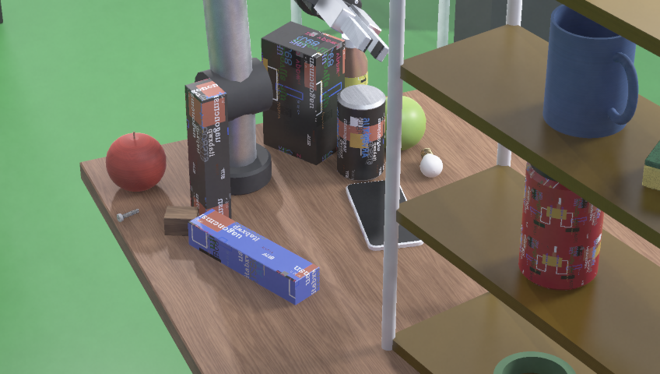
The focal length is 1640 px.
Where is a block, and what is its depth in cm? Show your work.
Position in the image: (179, 220)
Edge pixels: (180, 235), (181, 207)
Size in pixels = sqrt((181 - 180)^2 + (235 - 207)^2) = 28 px
True size: about 3.8 cm
Distance from the camera = focal length * true size / size in pixels = 1640 * 3.8 / 28 = 222.6 cm
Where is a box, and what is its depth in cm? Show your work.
Position in the image: (254, 256)
Edge pixels: (242, 275), (263, 237)
Size in pixels = sqrt((263 - 242)^2 + (275 - 237)^2) = 43 px
True size: about 5.6 cm
Distance from the camera = focal length * true size / size in pixels = 1640 * 5.6 / 43 = 213.6 cm
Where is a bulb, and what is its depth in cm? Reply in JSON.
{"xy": [430, 164], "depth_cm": 227.5}
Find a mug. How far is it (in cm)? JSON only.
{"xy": [588, 77], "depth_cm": 160.0}
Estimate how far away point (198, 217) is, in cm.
214.4
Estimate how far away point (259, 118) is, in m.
3.954
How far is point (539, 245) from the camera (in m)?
1.707
